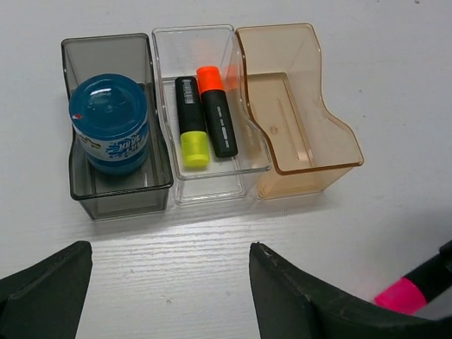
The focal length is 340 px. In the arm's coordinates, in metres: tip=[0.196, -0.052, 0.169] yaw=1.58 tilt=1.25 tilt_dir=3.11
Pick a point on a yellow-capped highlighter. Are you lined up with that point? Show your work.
Yellow-capped highlighter: pixel (191, 121)
Where the gripper would land if lowered straight down: (157, 295)
Offset right in the image ≈ 0.029 m
Offset up in the image ≈ 0.170 m
Image right, in the arm's axes = (cos(yaw), sin(yaw)) = (cos(1.58), sin(1.58)) = (-0.009, 1.000)
Image up, in the arm's axes = (-sin(yaw), cos(yaw)) = (-1.000, -0.009)
Move = offset right × image right + offset up × image up = 0.029 × (-0.009, 1.000) + 0.170 × (-1.000, -0.009) = (-0.170, 0.027) m
Target = tip + move = (0.196, -0.052) + (-0.170, 0.027) = (0.026, -0.025) m
Distance to move = √((-0.170)² + 0.027²) = 0.172 m
Lined up (within 0.02 m)? 0.172 ≥ 0.02, so no
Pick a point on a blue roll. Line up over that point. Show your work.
Blue roll: pixel (111, 121)
Where the gripper would land if lowered straight down: (157, 295)
Offset right in the image ≈ -0.044 m
Offset up in the image ≈ 0.128 m
Image right, in the arm's axes = (cos(yaw), sin(yaw)) = (cos(1.58), sin(1.58)) = (-0.009, 1.000)
Image up, in the arm's axes = (-sin(yaw), cos(yaw)) = (-1.000, -0.009)
Move = offset right × image right + offset up × image up = -0.044 × (-0.009, 1.000) + 0.128 × (-1.000, -0.009) = (-0.128, -0.045) m
Target = tip + move = (0.196, -0.052) + (-0.128, -0.045) = (0.068, -0.097) m
Distance to move = √((-0.128)² + (-0.045)²) = 0.136 m
Lined up to begin with (within 0.02 m)? 0.136 ≥ 0.02, so no
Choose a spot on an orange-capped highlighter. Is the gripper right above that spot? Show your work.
Orange-capped highlighter: pixel (216, 112)
Where the gripper would land if lowered straight down: (157, 295)
Offset right in the image ≈ 0.055 m
Offset up in the image ≈ 0.182 m
Image right, in the arm's axes = (cos(yaw), sin(yaw)) = (cos(1.58), sin(1.58)) = (-0.009, 1.000)
Image up, in the arm's axes = (-sin(yaw), cos(yaw)) = (-1.000, -0.009)
Move = offset right × image right + offset up × image up = 0.055 × (-0.009, 1.000) + 0.182 × (-1.000, -0.009) = (-0.182, 0.053) m
Target = tip + move = (0.196, -0.052) + (-0.182, 0.053) = (0.014, 0.001) m
Distance to move = √((-0.182)² + 0.053²) = 0.190 m
Lined up (within 0.02 m)? 0.190 ≥ 0.02, so no
